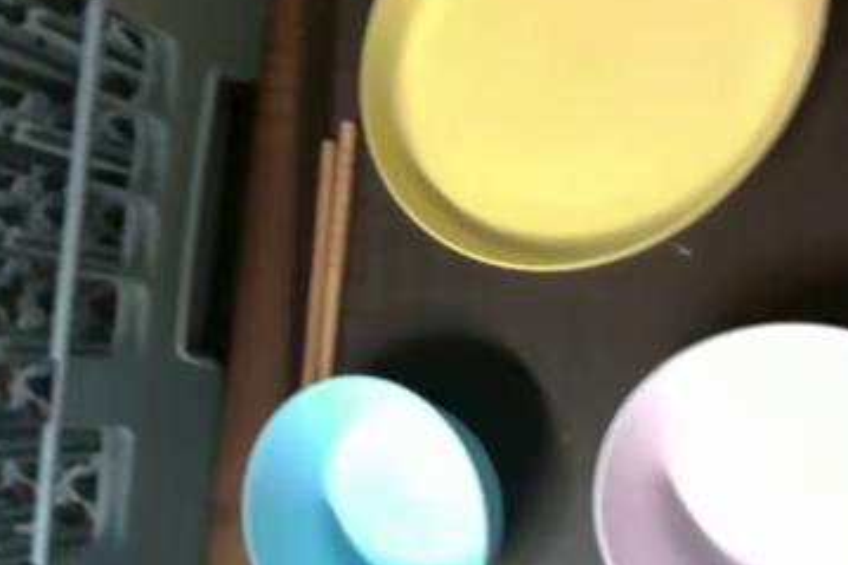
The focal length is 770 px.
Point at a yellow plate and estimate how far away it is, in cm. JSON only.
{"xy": [584, 86], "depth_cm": 31.6}
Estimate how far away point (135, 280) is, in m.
0.367
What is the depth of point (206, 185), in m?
0.392
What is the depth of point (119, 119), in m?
0.350
